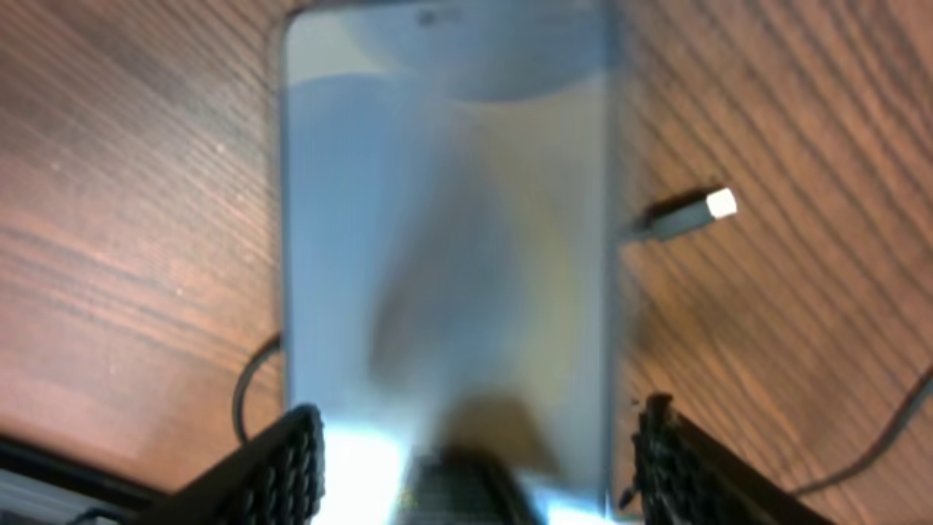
* **the phone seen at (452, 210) from gripper fingertips:** 0.09 meters
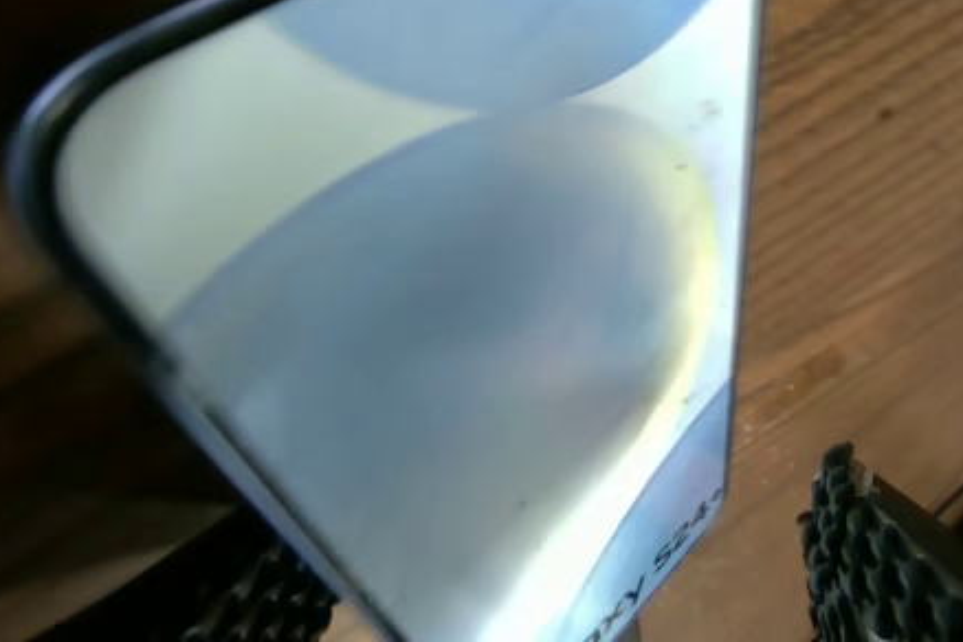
* **the phone from gripper fingertips:** 0.05 meters
